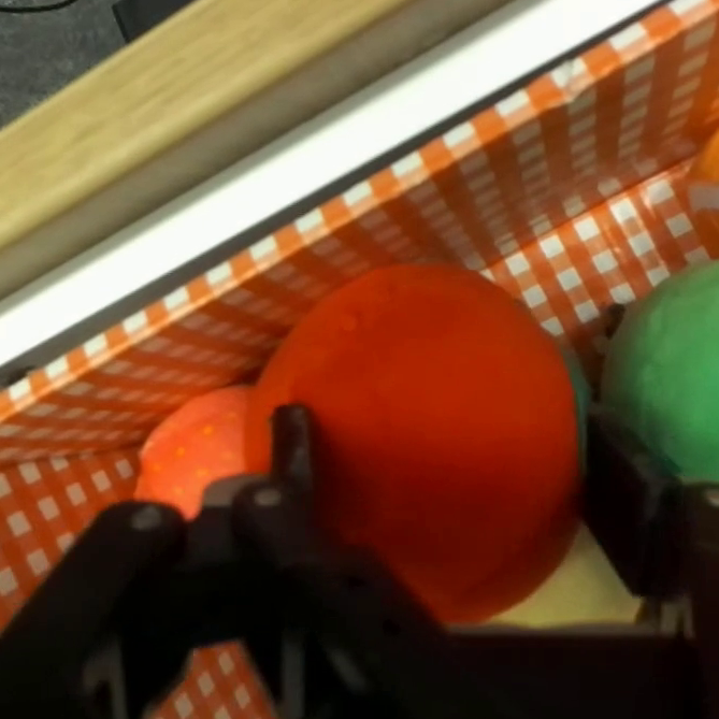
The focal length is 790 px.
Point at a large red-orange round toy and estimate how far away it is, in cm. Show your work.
Location: (419, 364)
Opposite edges: (302, 320), (573, 536)
Span in the image = √((573 - 302)² + (536 - 320)²) = 347 px
Real span ≈ 6.9 cm
Depth = focal length × real span / span in the image = 790 × 6.9 / 347 = 15.7 cm
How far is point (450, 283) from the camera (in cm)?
16.0
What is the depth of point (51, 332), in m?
0.166
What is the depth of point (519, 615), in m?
0.191
